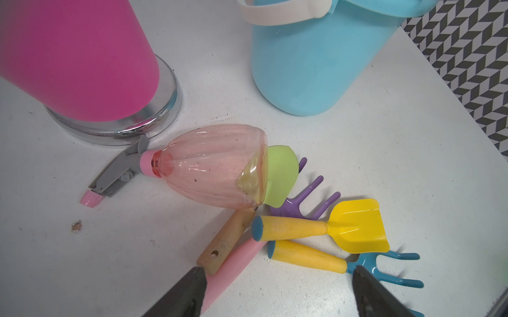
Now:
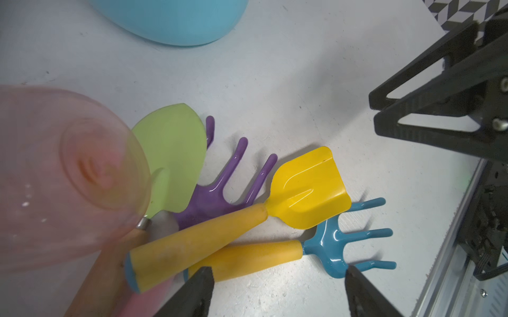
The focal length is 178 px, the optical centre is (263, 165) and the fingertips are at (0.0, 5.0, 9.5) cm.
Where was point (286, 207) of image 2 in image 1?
[338, 232]
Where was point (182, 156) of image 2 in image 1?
[282, 175]
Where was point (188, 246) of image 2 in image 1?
[285, 226]
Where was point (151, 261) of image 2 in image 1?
[270, 224]
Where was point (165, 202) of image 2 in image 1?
[268, 199]
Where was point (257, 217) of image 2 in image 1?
[321, 228]
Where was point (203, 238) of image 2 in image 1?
[293, 225]
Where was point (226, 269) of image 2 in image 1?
[291, 255]
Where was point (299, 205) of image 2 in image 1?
[348, 235]
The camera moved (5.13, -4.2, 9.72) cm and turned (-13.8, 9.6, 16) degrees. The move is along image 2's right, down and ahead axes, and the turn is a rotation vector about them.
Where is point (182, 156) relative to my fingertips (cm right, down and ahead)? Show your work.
Match in image 1: (282, 175)
Lens distortion: small
Without the rotation = (282, 175) rotated by (13.8, -9.6, -16) degrees = (248, 131)
Shift in x = 248 - 182 = 66 px
Pixels from centre = 248 - 263 = -15 px
Depth = (focal length * move right - pixels from centre * move ahead) / shift = (178 * 5.13 - (-15) * 9.72) / 66 = (913.14 - (-145.8)) / 66 = 1058.94 / 66 = 16.0 cm
Right of the camera = (x - centre x) * depth / focal length = (182 - 263) * 16.0 / 178 = -7.3 cm
Down from the camera = (y - centre y) * depth / focal length = (156 - 165) * 16.0 / 178 = -0.8 cm
Offset = (right, down, depth) - fingertips = (-7.3, -0.8, 16.0) - (0.0, 5.0, 9.5) = (-7.3, -5.8, 6.5) cm
Is that point where the fingertips would close? no
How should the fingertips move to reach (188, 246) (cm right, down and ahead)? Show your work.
Match in image 1: (285, 226)
Lens distortion: small
Without the rotation = (285, 226) rotated by (13.8, -9.6, -16) degrees = (264, 177)
Shift in x = 264 - 188 = 76 px
Pixels from centre = 264 - 263 = 1 px
Depth = (focal length * move right - pixels from centre * move ahead) / shift = (178 * 5.13 - 1 * 9.72) / 76 = (913.14 - 9.72) / 76 = 903.42 / 76 = 11.9 cm
Right of the camera: about -5.1 cm
Down from the camera: about 5.1 cm
Offset = (right, down, depth) - fingertips = (-5.1, 5.1, 11.9) - (0.0, 5.0, 9.5) = (-5.1, 0.1, 2.4) cm
Is that point where the fingertips would close? no
